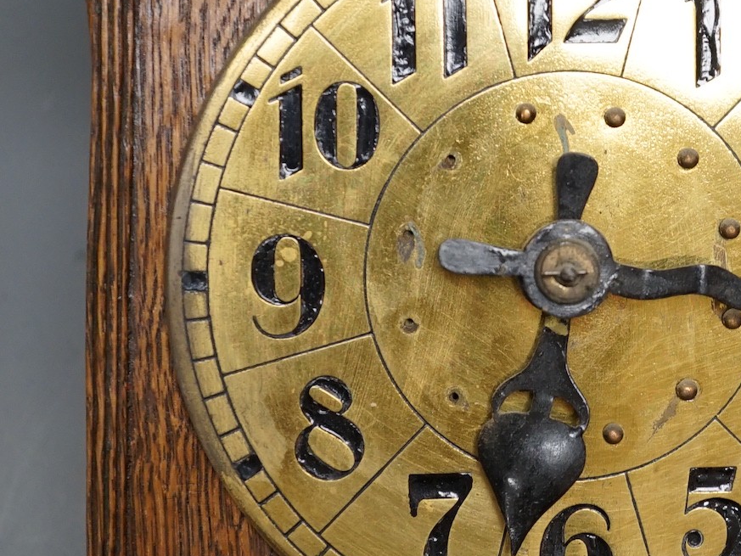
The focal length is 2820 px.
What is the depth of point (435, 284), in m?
0.635
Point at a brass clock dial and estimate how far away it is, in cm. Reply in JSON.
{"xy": [565, 273], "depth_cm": 62.7}
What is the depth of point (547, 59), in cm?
63.7
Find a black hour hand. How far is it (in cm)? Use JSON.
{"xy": [535, 437], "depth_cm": 62.5}
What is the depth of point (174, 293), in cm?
63.0
